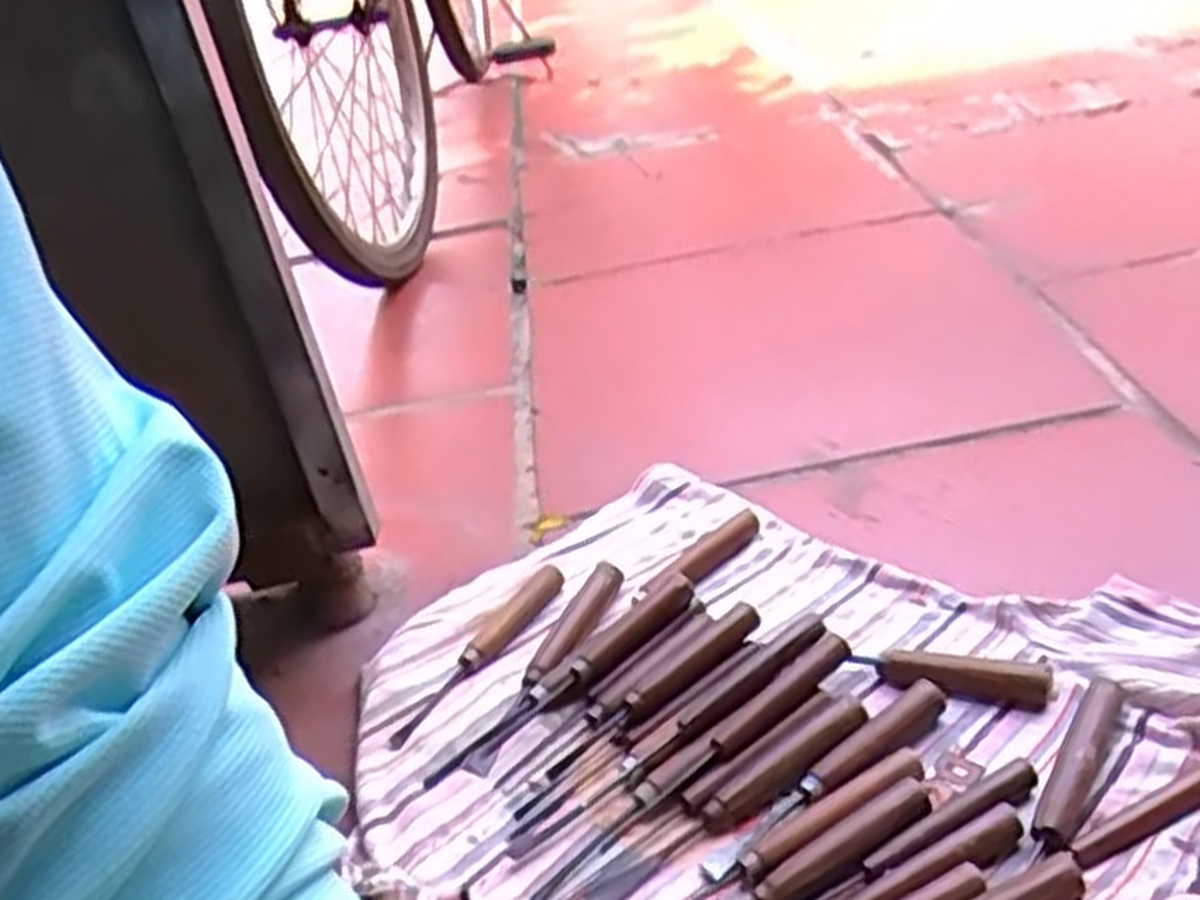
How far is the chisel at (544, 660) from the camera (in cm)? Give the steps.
Edge pixels: (611, 563), (432, 787)
Physical size ~ 18.8 cm
Size in pixels = sqrt((611 - 432)**2 + (787 - 563)**2) = 287 px
Focal length ~ 1130 px
Distance = focal length * physical size / size in pixels = 1130 * 18.8 / 287 = 74.0 cm
